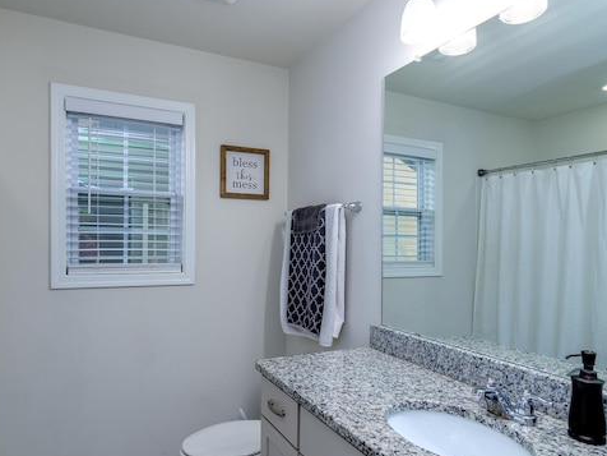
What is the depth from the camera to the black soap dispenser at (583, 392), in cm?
83.3
